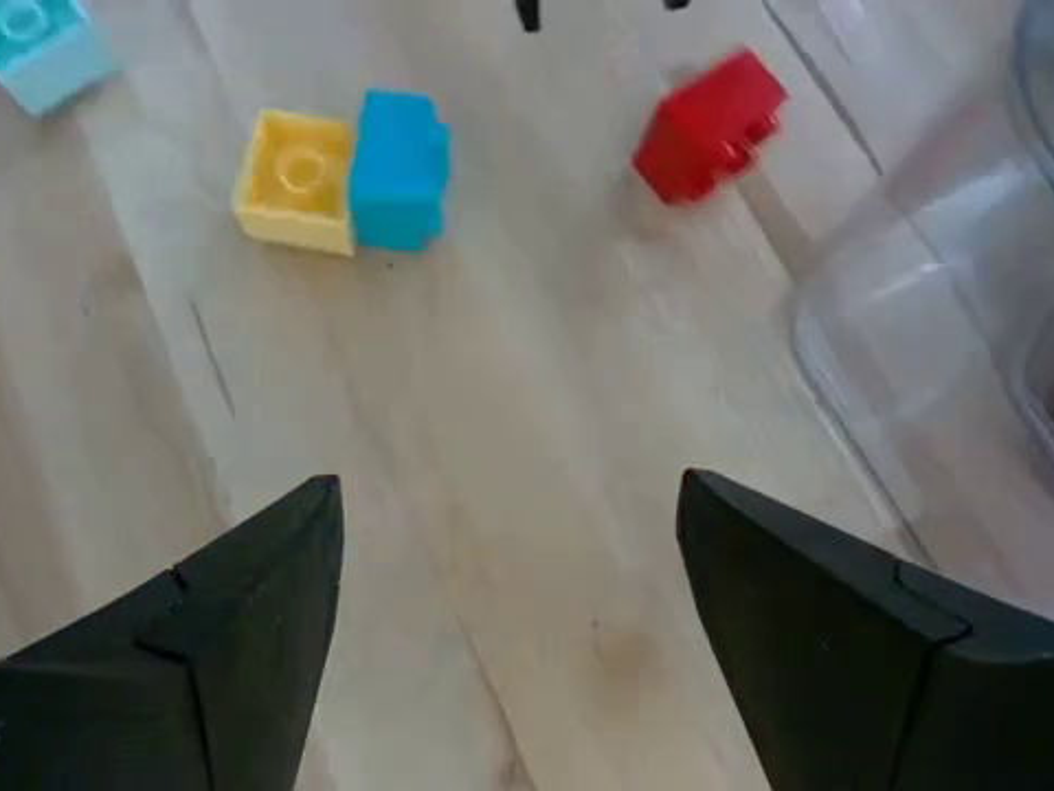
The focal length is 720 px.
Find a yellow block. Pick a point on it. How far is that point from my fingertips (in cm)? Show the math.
Where the fingertips would meet: at (528, 517), depth ≈ 10.9 cm
Yellow block: at (290, 194), depth ≈ 19.8 cm
Forward = object depth − fingertip depth = 19.8 − 10.9 = 8.9 cm
Right of the fingertips ≈ -5.7 cm
Down from the fingertips ≈ -7.4 cm
Straight-line distance = √(forward² + right² + down²) = √(8.9² + (-5.7)² + (-7.4)²) = 12.9 cm
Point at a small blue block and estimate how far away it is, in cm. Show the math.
Pixel: (402, 135)
Opposite edges: (391, 249), (409, 92)
Size in the image = √((409 − 391)² + (249 − 92)²) = 158 px
True size ≈ 4.3 cm
Depth = focal length × true size ÷ size in the image = 720 × 4.3 ÷ 158 = 19.6 cm
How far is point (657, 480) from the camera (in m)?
0.200
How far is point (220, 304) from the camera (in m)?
0.212
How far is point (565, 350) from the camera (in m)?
0.209
